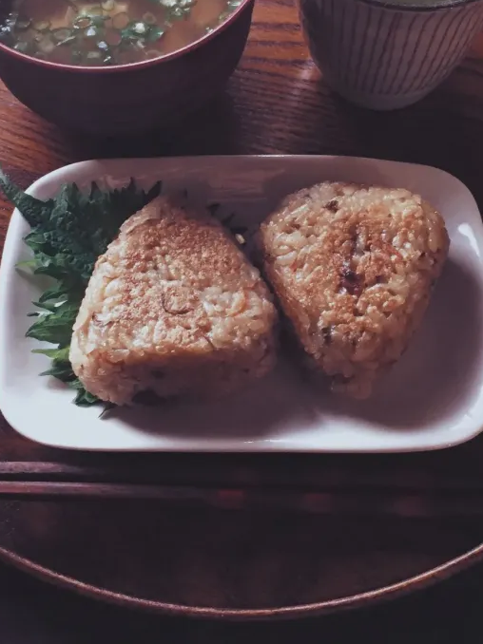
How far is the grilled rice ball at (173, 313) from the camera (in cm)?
29.3
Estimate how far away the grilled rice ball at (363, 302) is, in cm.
30.0
